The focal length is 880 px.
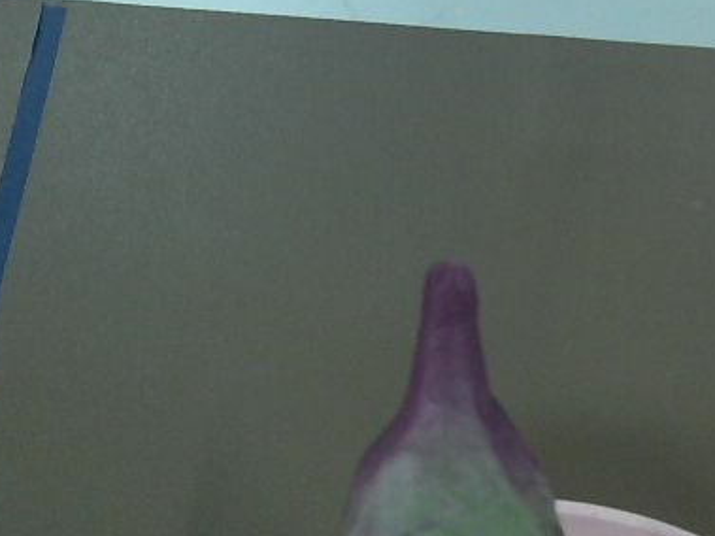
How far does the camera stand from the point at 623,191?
24.0 centimetres

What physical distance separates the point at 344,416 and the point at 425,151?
81 millimetres

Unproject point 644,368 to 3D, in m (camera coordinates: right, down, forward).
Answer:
(0.077, 0.027, 0.230)

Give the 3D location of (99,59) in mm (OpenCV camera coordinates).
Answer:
(-85, -69, 295)

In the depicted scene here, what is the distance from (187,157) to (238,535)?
0.383 ft

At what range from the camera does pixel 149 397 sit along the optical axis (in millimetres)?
269

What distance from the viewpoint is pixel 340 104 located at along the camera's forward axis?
26.8 centimetres

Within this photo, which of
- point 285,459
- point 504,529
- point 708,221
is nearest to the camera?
point 504,529

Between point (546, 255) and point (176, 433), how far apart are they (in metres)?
0.122

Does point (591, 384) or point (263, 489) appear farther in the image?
point (263, 489)

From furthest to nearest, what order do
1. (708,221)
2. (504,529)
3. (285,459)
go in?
(285,459), (708,221), (504,529)

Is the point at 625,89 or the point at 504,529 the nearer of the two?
the point at 504,529

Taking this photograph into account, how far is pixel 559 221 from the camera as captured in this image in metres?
0.243

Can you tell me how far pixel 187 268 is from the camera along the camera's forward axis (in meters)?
0.273

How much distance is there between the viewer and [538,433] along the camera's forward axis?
235mm

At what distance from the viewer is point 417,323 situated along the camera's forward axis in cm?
25.0

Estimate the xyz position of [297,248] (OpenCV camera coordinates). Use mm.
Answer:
(-18, -6, 264)

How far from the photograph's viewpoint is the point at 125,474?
26.7cm

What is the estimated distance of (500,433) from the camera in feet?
0.491

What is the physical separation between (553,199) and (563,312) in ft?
0.106

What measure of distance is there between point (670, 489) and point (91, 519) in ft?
0.554

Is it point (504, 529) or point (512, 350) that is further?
point (512, 350)

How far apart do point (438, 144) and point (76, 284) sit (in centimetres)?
12.3
